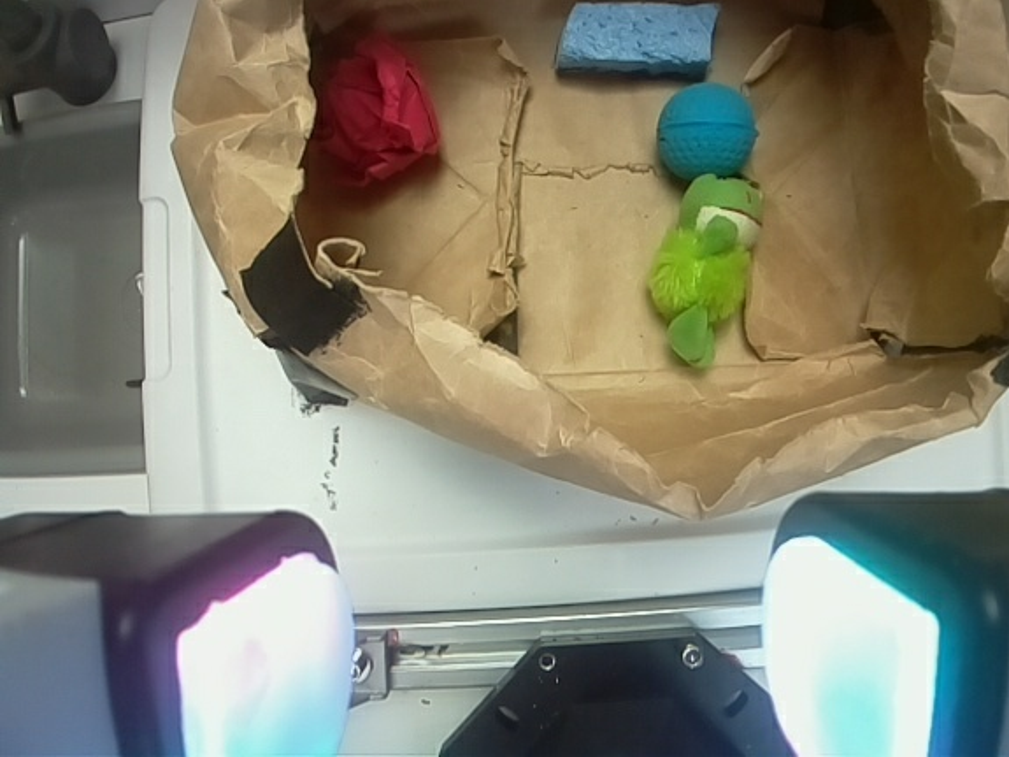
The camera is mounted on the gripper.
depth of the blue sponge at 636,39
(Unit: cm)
Its depth is about 24.0cm.

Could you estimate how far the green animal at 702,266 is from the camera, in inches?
The green animal at 702,266 sits about 8.8in away.

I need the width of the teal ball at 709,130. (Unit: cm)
3.9cm, roughly.

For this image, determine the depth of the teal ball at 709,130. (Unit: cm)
I'd say 22.3cm.

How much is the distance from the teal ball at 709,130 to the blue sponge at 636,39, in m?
The distance is about 0.055m.

